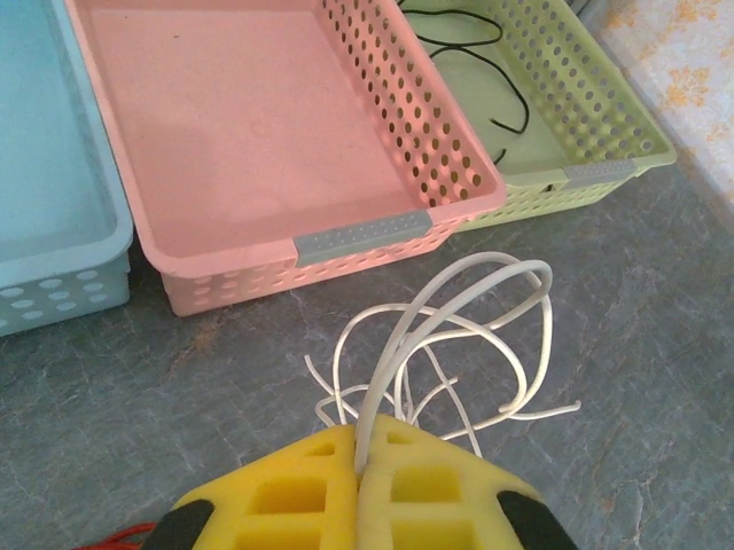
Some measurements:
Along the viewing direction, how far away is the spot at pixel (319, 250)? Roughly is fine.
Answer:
9 inches.
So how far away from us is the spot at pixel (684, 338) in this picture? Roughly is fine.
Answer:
Maybe 16 inches.
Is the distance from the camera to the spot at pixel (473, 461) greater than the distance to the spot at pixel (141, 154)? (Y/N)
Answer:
N.
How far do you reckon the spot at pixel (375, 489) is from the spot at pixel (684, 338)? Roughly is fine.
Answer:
Somewhere around 17 inches.
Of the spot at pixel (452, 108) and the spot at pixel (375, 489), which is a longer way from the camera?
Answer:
Looks like the spot at pixel (452, 108).
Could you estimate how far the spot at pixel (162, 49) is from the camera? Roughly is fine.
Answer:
Around 14 inches.
